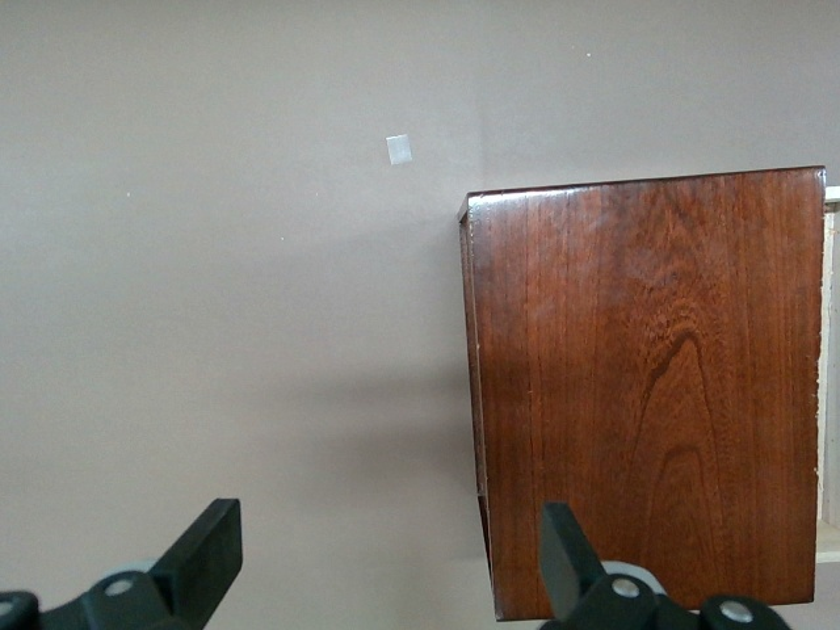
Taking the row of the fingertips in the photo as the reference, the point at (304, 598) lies below it.
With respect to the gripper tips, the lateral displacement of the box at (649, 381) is 17.8cm right.
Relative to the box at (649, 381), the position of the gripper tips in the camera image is lower.
